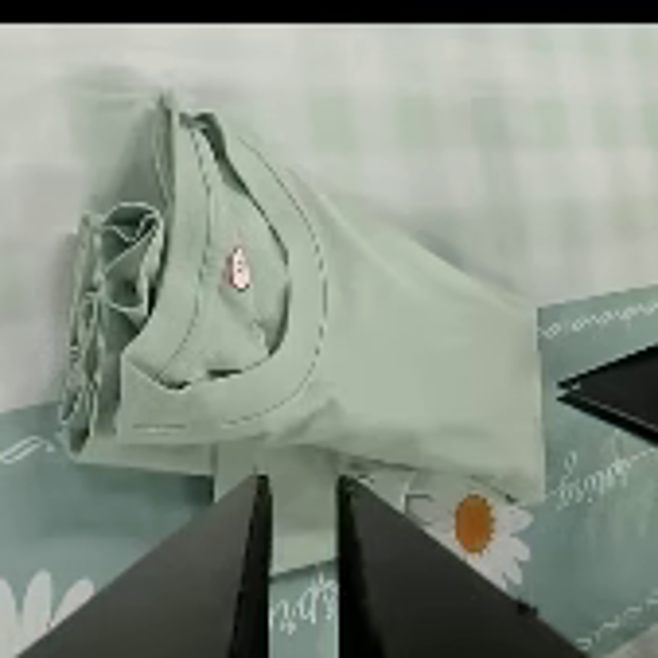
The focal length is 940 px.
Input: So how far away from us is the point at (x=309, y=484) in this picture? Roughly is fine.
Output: 51 centimeters
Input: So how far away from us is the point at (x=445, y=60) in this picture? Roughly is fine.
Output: 64 centimeters
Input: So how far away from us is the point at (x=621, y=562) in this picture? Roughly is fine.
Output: 69 centimeters
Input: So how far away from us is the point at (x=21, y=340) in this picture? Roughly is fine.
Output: 42 centimeters
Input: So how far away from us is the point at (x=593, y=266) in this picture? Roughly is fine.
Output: 72 centimeters
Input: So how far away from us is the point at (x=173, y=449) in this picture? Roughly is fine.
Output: 45 centimeters
